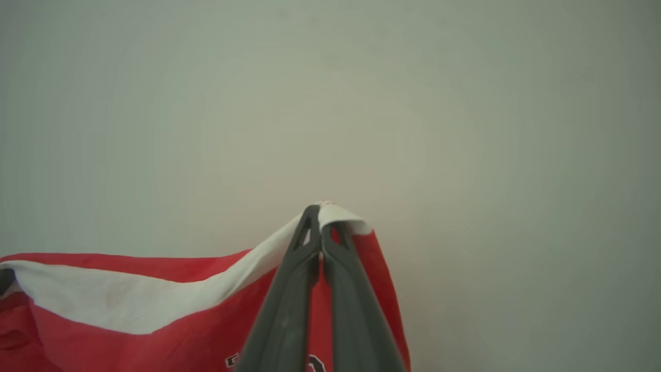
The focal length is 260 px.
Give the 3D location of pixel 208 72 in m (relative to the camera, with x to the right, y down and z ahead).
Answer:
(-0.166, -0.154, 0.341)

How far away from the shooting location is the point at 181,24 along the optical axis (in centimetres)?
33.3

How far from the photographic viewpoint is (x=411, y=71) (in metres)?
0.308

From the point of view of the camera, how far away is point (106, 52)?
348 millimetres

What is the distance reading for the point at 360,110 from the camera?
33.3 cm

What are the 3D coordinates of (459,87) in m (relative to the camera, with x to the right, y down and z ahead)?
(0.156, -0.118, 0.302)

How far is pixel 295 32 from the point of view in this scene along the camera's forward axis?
0.324 m

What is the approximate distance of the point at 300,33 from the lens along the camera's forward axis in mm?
324

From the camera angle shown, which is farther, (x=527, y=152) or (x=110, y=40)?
(x=110, y=40)

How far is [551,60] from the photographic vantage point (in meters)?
0.286

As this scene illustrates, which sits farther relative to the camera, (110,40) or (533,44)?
(110,40)

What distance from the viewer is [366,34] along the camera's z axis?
0.312 meters

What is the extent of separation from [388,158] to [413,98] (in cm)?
8.1

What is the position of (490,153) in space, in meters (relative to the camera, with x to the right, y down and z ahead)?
(0.192, -0.037, 0.299)

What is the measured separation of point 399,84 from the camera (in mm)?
314

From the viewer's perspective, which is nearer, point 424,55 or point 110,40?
point 424,55

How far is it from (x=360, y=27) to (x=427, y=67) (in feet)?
0.319

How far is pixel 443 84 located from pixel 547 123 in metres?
0.127

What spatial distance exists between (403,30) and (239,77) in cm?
21.8

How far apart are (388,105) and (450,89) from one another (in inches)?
2.98

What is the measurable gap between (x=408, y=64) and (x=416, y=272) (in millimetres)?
271
